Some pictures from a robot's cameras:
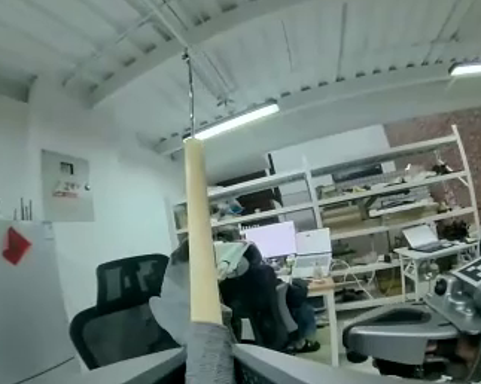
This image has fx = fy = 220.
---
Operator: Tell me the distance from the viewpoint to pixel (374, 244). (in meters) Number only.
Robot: 2.63
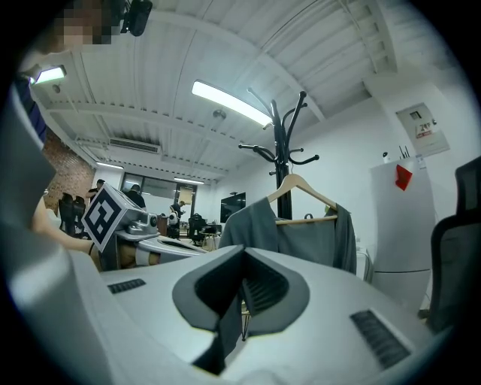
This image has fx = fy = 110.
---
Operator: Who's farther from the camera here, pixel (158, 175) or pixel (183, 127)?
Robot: pixel (158, 175)
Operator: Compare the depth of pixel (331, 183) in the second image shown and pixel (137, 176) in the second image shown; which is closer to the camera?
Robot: pixel (331, 183) in the second image shown
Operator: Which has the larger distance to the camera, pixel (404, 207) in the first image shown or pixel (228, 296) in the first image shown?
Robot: pixel (404, 207) in the first image shown
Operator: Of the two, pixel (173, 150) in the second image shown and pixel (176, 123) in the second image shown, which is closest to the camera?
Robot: pixel (176, 123) in the second image shown
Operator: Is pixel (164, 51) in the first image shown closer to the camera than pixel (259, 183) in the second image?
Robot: yep
